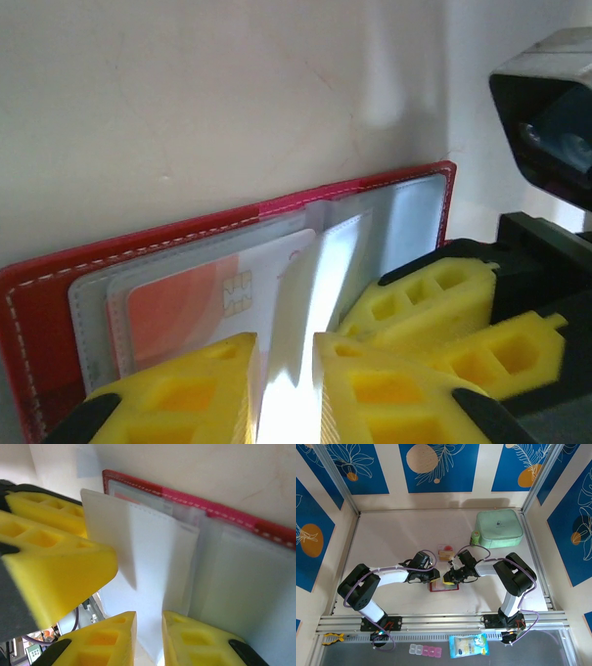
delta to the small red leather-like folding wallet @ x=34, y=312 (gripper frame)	4.8 cm left, 2.3 cm up, 1.3 cm back.
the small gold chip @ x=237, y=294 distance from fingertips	1.9 cm.
